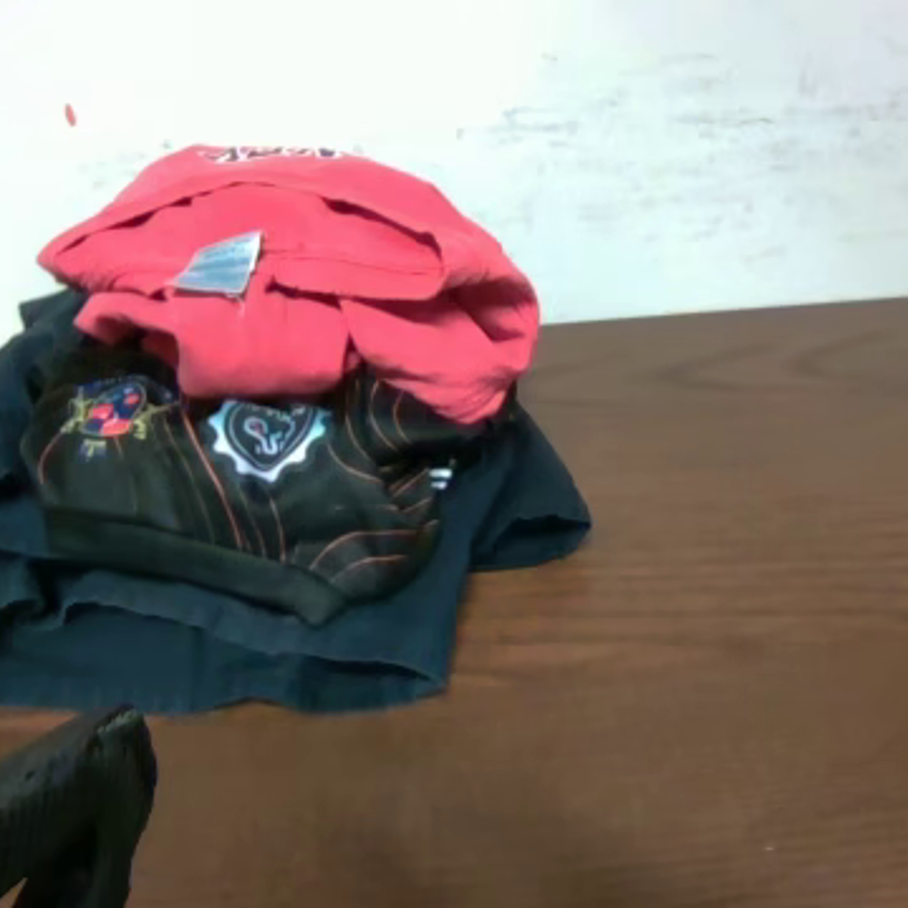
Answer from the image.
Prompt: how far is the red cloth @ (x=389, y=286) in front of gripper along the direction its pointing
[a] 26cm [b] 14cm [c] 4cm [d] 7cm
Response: [a]

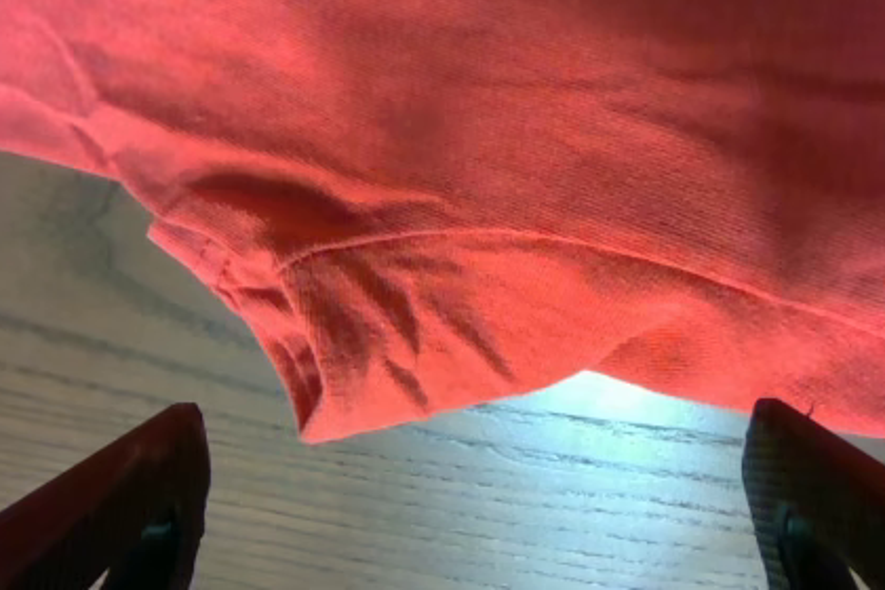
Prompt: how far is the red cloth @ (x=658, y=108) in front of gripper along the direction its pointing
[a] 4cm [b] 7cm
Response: [a]

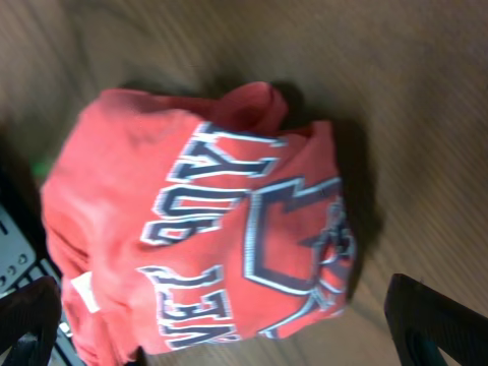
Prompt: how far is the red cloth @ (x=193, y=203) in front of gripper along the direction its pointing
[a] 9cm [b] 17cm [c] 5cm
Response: [a]

